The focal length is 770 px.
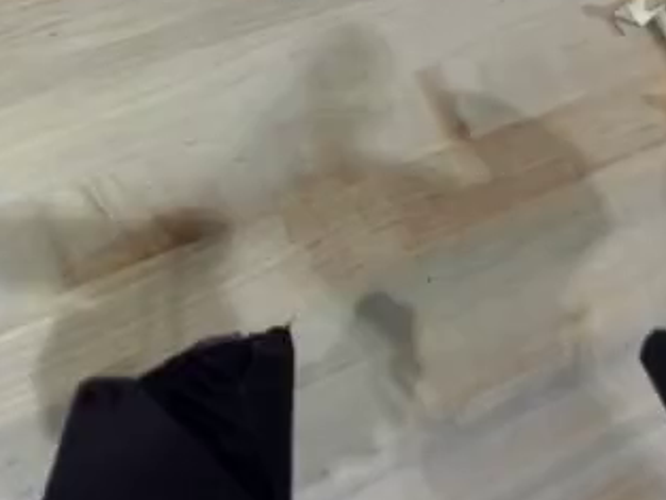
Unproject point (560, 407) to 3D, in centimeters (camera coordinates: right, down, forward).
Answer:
(13.3, 9.3, 45.8)

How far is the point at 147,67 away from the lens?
0.389 metres

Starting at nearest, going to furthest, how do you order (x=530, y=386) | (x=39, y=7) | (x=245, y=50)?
(x=39, y=7), (x=245, y=50), (x=530, y=386)

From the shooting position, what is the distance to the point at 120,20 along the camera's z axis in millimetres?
386

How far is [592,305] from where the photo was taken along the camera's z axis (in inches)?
18.51

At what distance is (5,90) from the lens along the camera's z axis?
365 mm

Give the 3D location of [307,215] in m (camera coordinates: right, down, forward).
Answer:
(-0.014, -0.018, 0.412)

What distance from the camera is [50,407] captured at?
36.0cm

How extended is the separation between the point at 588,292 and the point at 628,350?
0.045 metres

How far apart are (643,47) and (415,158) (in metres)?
0.173

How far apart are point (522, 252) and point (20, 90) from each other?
28.4cm

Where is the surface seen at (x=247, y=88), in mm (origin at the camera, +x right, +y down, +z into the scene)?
(-45, -84, 406)

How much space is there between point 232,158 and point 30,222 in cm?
10.5

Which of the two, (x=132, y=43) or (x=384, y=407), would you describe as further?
(x=384, y=407)

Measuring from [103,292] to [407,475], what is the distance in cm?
19.1

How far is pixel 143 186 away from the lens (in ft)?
1.258

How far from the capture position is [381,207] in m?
0.427

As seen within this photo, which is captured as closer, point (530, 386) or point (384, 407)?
point (384, 407)

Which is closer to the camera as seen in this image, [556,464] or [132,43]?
[132,43]

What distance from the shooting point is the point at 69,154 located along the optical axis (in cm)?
37.2

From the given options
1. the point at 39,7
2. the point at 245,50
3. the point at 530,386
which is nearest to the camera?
the point at 39,7

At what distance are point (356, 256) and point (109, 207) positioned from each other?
0.433 feet

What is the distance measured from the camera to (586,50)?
1.578 ft
